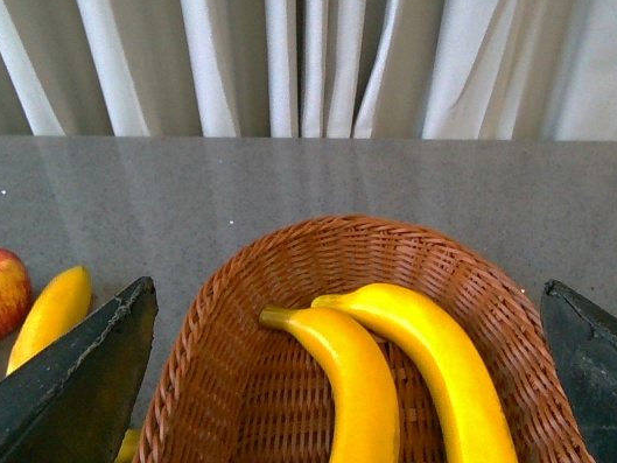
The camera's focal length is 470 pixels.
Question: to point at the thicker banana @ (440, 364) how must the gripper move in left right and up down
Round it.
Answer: Correction is 7 cm right and 17 cm down.

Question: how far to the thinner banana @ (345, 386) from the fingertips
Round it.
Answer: Approximately 21 cm.

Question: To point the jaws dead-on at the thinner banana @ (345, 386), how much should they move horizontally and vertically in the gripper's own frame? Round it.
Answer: It's 1 cm right and 18 cm down.

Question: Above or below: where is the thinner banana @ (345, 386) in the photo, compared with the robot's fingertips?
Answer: The thinner banana @ (345, 386) appears below the robot's fingertips in the photo.

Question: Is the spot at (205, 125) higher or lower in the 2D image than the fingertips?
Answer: In the 2D image, the spot at (205, 125) appears higher than the fingertips.

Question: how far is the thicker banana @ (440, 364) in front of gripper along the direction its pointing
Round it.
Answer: Approx. 12 cm.

